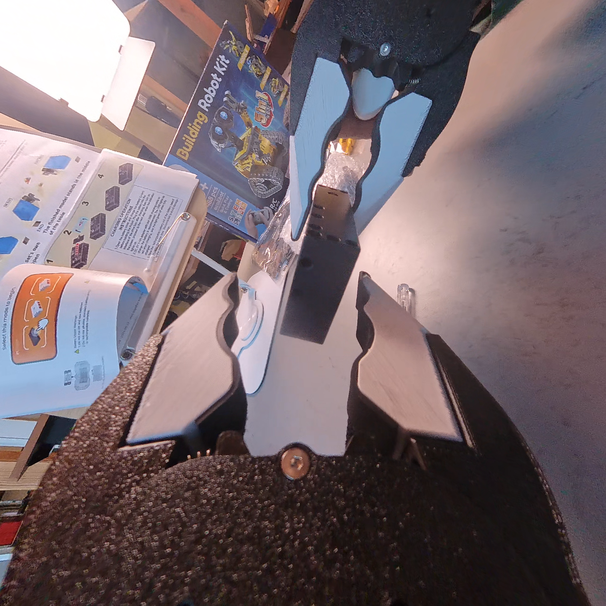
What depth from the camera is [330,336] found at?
10.81 inches

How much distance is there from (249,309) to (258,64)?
1.526ft

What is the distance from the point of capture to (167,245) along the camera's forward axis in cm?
33.9

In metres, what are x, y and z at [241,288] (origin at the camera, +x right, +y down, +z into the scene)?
(-0.115, -0.027, 0.479)

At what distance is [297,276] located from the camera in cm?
11.4

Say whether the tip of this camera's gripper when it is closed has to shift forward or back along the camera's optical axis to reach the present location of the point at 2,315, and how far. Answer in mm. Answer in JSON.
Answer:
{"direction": "forward", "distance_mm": 92}

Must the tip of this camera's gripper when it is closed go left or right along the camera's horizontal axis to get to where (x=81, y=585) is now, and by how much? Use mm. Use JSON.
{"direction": "left", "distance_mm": 33}

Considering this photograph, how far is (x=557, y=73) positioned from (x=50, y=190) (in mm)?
536

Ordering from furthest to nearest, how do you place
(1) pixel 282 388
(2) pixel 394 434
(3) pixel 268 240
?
1. (3) pixel 268 240
2. (1) pixel 282 388
3. (2) pixel 394 434

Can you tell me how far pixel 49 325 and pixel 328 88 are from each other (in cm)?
30.7

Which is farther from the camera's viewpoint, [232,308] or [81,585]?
[232,308]

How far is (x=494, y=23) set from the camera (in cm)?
18.6

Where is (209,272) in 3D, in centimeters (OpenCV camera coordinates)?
(-76.4, -24.9, 207.7)

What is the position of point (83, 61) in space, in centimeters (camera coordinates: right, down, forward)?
(-41.2, -45.3, 47.6)

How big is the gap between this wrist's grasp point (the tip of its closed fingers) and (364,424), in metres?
0.094

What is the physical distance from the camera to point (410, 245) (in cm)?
23.1

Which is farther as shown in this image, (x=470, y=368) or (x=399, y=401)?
(x=470, y=368)

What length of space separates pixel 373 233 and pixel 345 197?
12.0 cm

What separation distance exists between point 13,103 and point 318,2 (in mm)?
566

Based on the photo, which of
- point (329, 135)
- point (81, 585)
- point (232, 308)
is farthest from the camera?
point (329, 135)

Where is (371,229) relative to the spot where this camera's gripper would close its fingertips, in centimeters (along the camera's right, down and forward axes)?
(7.6, -6.7, 13.1)

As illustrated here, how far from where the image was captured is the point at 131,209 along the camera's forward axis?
34.3 centimetres

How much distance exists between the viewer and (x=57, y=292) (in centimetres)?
25.0

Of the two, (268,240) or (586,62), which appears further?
(268,240)

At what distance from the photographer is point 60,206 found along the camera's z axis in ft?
1.090

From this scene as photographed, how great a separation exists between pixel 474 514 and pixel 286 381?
276 millimetres

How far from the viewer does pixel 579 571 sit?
10.2 centimetres
